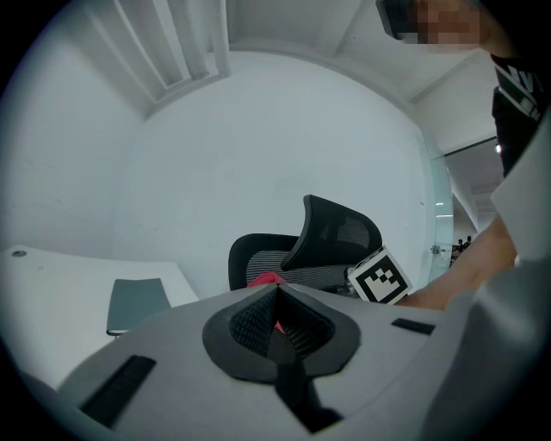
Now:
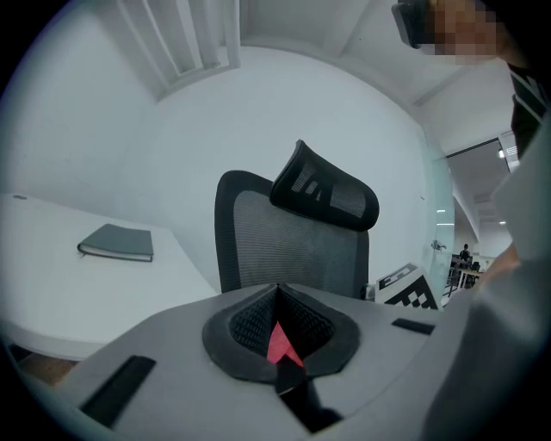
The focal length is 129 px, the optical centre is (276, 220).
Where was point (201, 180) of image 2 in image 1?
[199, 209]
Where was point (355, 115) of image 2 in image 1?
[352, 122]
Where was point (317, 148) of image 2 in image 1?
[315, 164]
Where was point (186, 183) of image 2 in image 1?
[183, 212]
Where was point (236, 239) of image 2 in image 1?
hidden
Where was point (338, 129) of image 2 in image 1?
[336, 140]
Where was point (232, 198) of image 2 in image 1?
[242, 266]
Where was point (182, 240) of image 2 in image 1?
[187, 271]
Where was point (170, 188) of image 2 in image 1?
[167, 218]
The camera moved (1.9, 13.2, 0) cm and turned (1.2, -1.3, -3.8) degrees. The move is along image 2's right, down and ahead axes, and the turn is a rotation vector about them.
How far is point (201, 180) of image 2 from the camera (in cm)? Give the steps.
Same point in image 1: (199, 209)
Lens distortion: too large to triangulate
Depth ≈ 57.4 cm
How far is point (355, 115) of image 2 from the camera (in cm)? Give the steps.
Same point in image 1: (352, 122)
Lens distortion: too large to triangulate
Depth ≈ 72.7 cm
